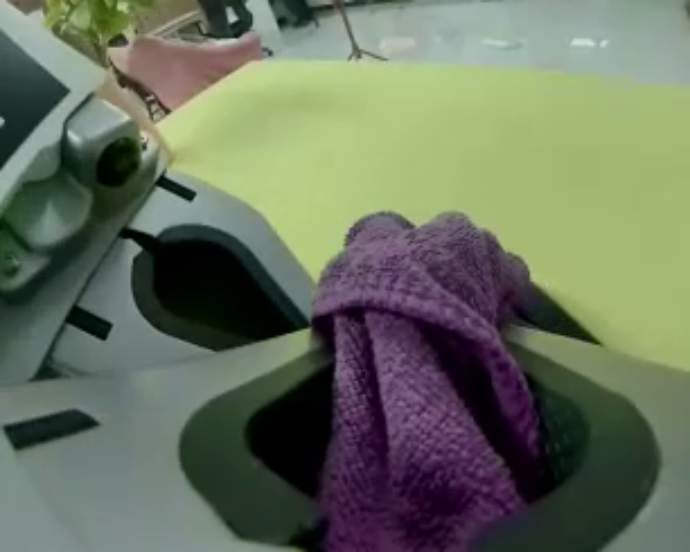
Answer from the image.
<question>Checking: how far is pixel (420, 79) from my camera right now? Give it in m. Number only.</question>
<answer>0.316</answer>
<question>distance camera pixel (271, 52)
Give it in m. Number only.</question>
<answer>3.389</answer>
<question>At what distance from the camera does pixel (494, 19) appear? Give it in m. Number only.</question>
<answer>2.088</answer>
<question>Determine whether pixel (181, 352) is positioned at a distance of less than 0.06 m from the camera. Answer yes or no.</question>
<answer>no</answer>
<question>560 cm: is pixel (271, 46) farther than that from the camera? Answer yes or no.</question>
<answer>no</answer>
